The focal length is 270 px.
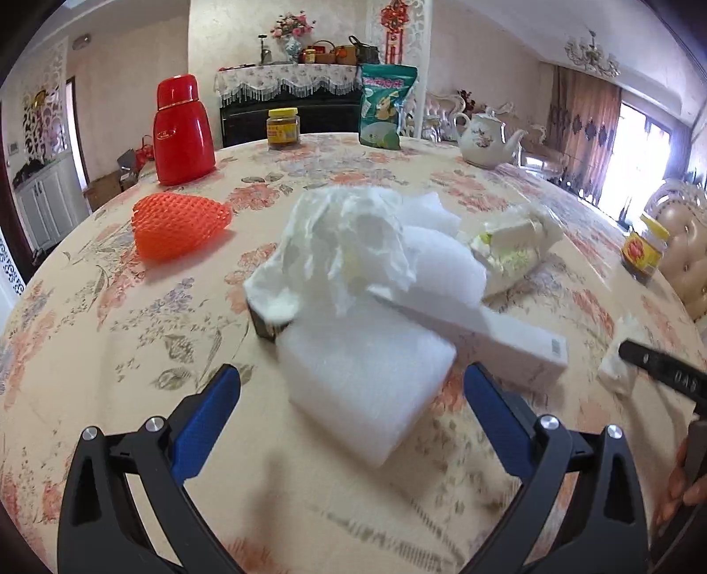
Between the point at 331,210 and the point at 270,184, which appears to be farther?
the point at 270,184

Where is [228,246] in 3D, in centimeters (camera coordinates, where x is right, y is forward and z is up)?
(-13.5, 27.3, 4.8)

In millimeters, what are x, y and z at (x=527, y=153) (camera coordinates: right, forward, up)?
(2623, 3077, 2047)

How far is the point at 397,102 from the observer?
567mm

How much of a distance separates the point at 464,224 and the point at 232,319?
305 millimetres

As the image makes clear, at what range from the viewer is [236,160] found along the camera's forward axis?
55.0 centimetres

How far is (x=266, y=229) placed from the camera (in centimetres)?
30.2

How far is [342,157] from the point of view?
55.3 cm

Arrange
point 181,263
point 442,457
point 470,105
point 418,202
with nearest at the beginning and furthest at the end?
point 442,457 → point 418,202 → point 181,263 → point 470,105

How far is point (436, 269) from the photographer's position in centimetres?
14.0

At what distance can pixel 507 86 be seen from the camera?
3020mm

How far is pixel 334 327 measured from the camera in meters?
0.112

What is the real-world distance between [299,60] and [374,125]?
2.075 meters

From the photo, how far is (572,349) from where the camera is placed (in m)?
0.180

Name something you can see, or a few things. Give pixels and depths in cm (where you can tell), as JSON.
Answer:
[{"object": "dark piano", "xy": [247, 123], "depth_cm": 175.0}, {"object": "bright window", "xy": [636, 155]}]

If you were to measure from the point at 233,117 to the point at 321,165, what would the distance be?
1803 mm

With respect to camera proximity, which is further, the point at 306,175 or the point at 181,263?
the point at 306,175

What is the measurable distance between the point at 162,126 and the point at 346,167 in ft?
1.314
